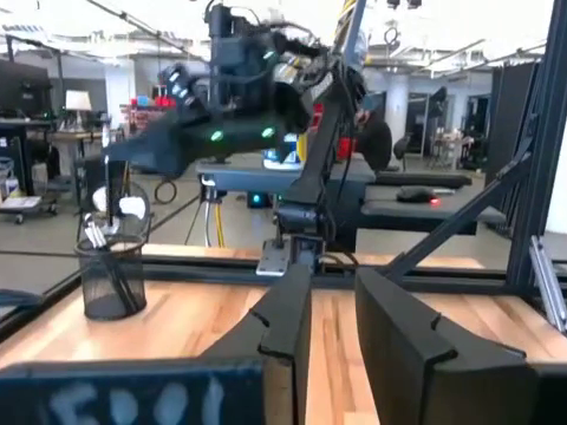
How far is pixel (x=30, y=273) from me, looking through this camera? Estimated at 2.544 m.
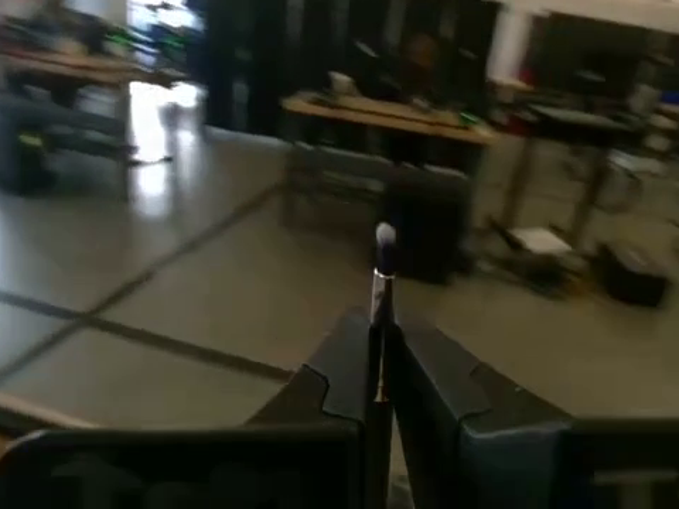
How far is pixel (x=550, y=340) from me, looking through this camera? Estimated at 2.277 m.
